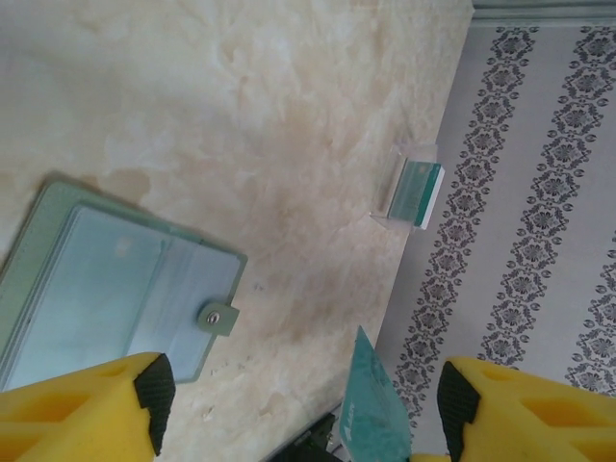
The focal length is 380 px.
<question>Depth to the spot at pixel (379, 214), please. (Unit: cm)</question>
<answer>About 53.2 centimetres.</answer>
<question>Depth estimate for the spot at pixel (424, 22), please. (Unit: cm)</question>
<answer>About 49.0 centimetres.</answer>
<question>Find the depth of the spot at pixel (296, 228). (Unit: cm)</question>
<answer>About 35.9 centimetres.</answer>
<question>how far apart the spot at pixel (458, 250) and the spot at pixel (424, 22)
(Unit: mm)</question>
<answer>About 409 millimetres.</answer>
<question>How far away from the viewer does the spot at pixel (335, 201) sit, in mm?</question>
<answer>About 412 millimetres.</answer>
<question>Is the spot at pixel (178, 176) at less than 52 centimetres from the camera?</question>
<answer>Yes.</answer>
